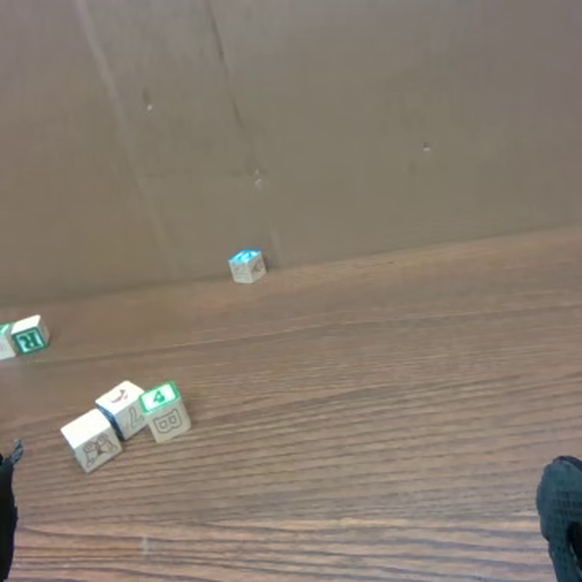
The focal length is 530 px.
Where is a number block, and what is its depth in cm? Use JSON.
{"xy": [162, 404], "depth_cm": 39.6}
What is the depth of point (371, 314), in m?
0.500
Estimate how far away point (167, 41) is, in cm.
55.6
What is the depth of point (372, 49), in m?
0.524
